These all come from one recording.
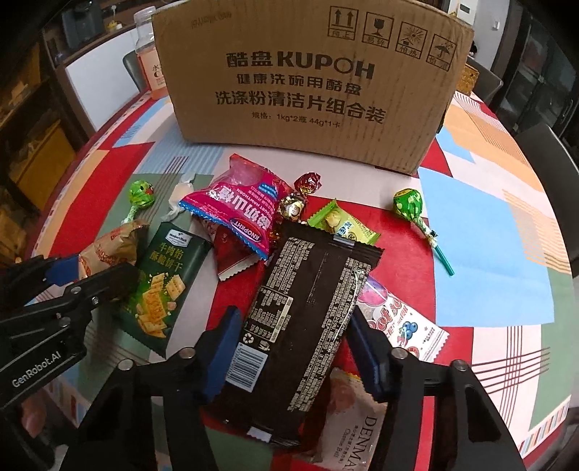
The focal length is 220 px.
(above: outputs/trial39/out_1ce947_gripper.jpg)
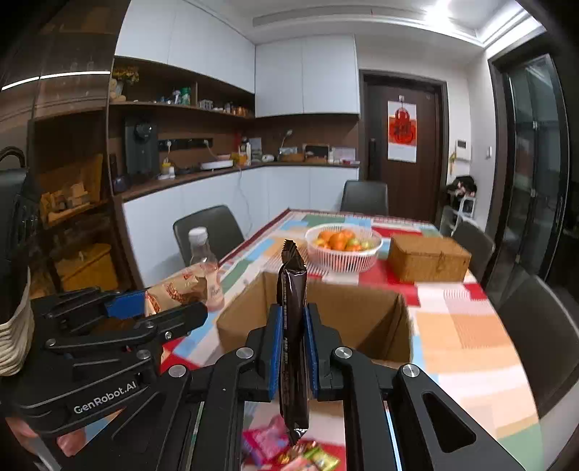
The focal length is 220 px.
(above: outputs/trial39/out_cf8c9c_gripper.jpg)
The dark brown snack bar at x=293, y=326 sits eleven centimetres from the camera.
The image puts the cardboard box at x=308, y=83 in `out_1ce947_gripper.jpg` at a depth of twelve centimetres.
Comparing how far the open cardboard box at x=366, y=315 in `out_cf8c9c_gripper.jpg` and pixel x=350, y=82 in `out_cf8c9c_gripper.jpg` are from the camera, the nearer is the open cardboard box at x=366, y=315 in `out_cf8c9c_gripper.jpg`.
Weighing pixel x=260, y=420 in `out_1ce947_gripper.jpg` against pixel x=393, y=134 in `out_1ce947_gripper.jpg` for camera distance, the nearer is pixel x=260, y=420 in `out_1ce947_gripper.jpg`.
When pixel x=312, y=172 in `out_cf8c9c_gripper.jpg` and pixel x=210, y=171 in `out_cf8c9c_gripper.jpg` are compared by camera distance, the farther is pixel x=312, y=172 in `out_cf8c9c_gripper.jpg`.
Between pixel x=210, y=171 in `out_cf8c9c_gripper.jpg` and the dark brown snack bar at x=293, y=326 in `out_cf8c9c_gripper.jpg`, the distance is one hundred fifty centimetres.
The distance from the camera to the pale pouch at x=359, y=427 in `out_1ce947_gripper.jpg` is eight centimetres.
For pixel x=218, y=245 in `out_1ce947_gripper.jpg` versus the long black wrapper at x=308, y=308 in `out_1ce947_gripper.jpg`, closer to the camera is the long black wrapper at x=308, y=308 in `out_1ce947_gripper.jpg`.
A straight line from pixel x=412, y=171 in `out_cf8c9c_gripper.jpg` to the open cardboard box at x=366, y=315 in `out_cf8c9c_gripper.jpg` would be two hundred thirty-four centimetres long.
